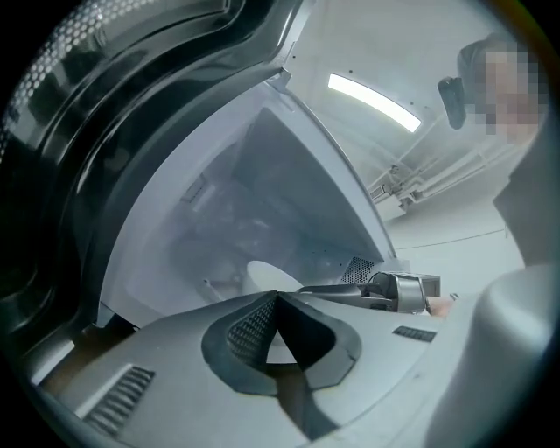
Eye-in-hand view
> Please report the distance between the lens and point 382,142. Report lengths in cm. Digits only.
180.0
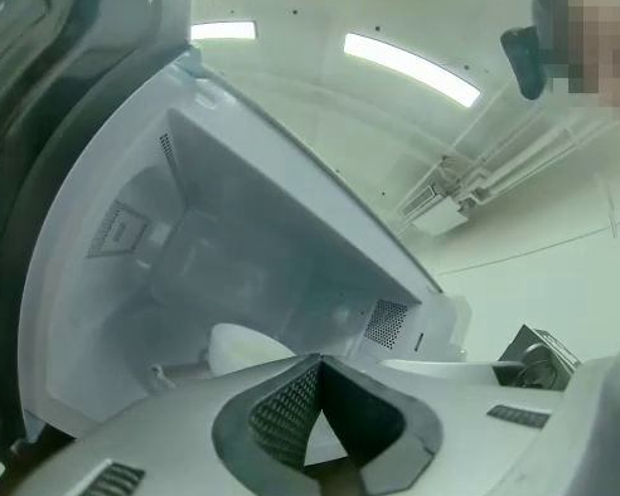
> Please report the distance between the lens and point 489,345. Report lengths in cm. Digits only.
123.5
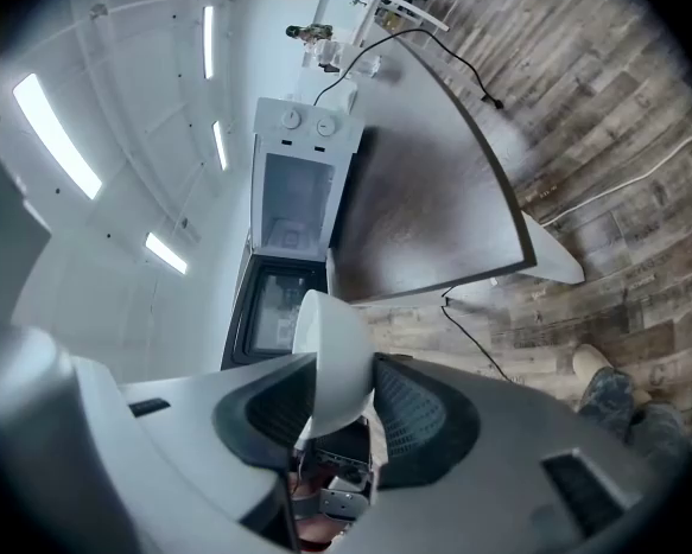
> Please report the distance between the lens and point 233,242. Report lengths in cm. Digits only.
388.8
